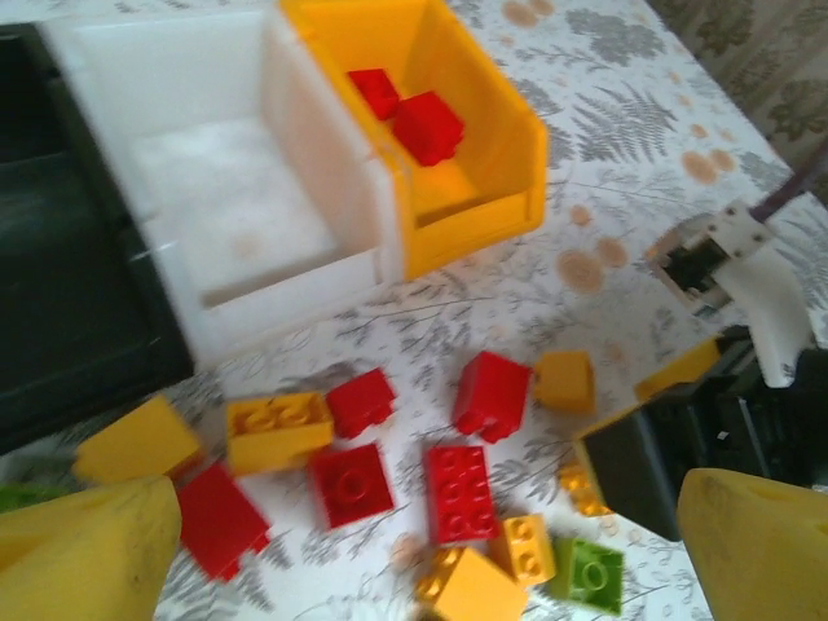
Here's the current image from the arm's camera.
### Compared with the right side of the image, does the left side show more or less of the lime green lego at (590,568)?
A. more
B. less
B.

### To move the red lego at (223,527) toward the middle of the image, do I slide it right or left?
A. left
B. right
B.

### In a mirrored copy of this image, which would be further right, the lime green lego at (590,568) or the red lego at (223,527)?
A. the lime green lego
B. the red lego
B.

